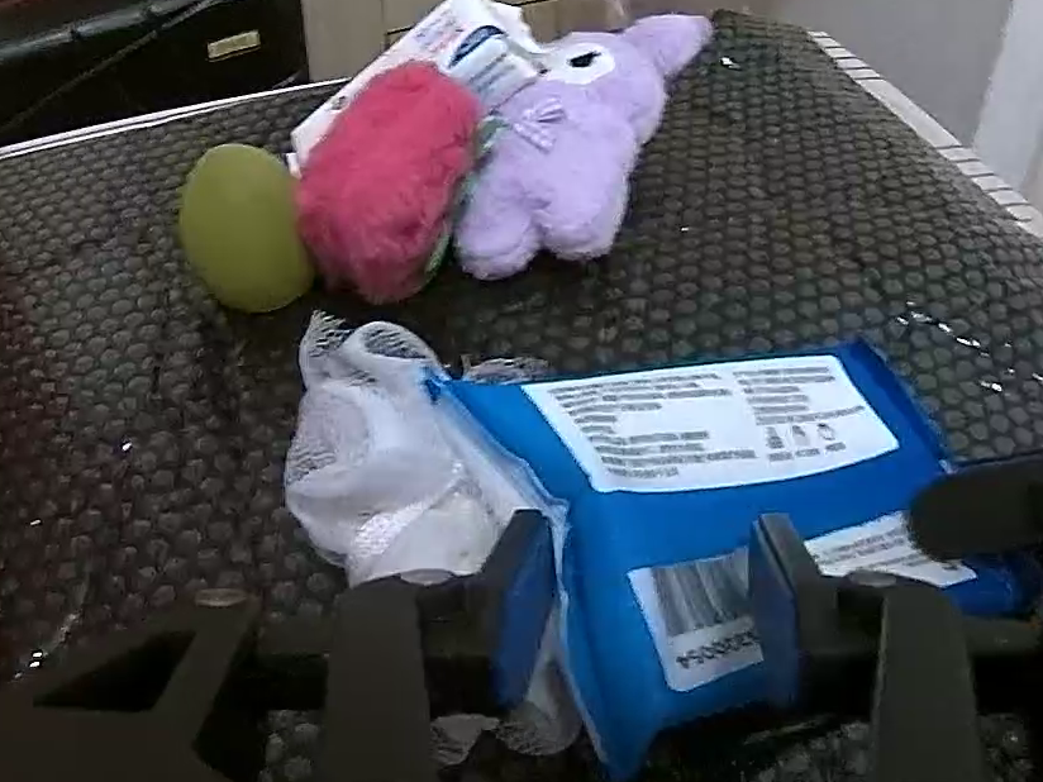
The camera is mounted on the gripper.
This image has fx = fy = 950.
Treating the image as a 2D array with row 0 at the bottom, is the green ball in a higher-numbered row than the white packet located at [471, 42]?
(A) no
(B) yes
A
Would you need to add to the black suitcase located at [128, 42]'s x-coordinate to reach the centre's x?
(A) yes
(B) no
A
If the blue wipes pack started tipping sideways toward the white packet located at [471, 42], which side of the blue wipes pack, left or right as the camera sees it, would need a brace?
(A) right
(B) left
B
To line the pink strawberry plush located at [384, 196] up vertically with the purple plush located at [565, 156] in the picture, must the pink strawberry plush located at [384, 196] slide to the right?
(A) no
(B) yes
B
Would a depth camera at this viewpoint give the purple plush located at [565, 156] a greater depth reading than the blue wipes pack?
(A) yes
(B) no
A
Which fits the blank to make this false, farther from or closer to: 'the blue wipes pack is ___ the camera than the white packet located at [471, 42]'?
(A) closer to
(B) farther from
B
